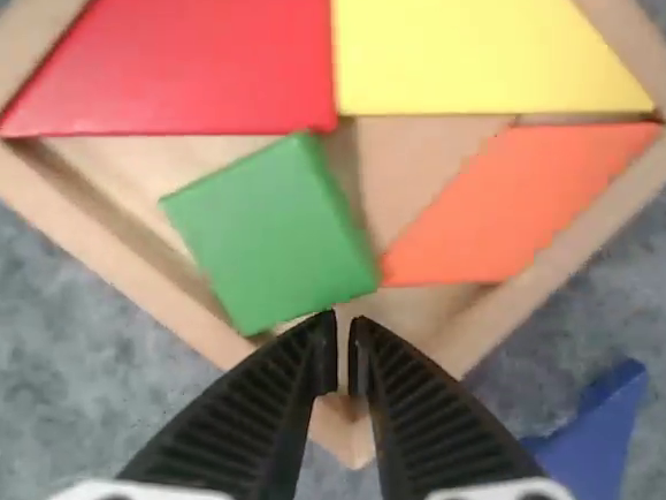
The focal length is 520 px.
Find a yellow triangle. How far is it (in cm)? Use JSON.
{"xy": [460, 40], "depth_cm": 10.5}
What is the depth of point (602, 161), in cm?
11.3
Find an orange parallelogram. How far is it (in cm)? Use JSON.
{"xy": [518, 202], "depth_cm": 11.5}
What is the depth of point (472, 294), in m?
0.124
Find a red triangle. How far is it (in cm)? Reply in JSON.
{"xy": [208, 52], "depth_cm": 10.4}
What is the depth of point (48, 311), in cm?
12.1
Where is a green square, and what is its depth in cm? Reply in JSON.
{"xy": [270, 230], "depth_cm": 11.0}
